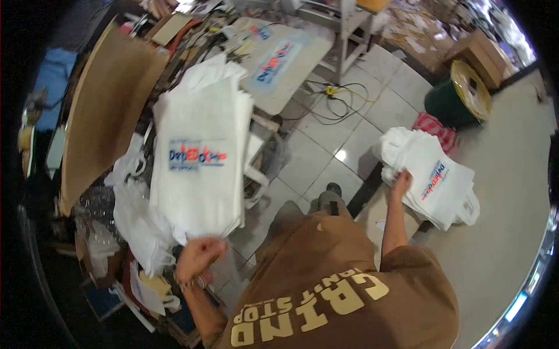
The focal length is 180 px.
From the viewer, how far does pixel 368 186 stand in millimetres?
1123

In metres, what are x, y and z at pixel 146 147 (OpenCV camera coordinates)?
(-0.793, -0.155, 0.752)

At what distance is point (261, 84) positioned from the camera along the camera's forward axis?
607mm

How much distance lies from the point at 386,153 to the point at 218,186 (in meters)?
0.70

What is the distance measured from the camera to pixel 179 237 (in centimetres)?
52.2

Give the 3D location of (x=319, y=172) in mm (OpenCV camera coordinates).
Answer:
(217, -19, 1300)

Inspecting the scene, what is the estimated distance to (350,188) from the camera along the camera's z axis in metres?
1.24

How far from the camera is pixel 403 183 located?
0.53 metres

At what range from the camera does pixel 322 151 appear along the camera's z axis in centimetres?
128.8

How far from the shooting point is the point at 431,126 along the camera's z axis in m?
1.02

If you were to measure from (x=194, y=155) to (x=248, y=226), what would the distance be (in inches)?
43.20

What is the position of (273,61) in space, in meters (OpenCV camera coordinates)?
(-0.065, -0.446, 0.603)

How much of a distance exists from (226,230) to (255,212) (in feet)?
3.25

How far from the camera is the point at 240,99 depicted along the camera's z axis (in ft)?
1.33

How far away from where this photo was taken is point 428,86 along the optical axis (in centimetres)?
109.3

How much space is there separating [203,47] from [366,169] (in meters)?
1.28

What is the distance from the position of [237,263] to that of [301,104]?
1436 mm

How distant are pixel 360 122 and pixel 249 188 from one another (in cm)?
92.3
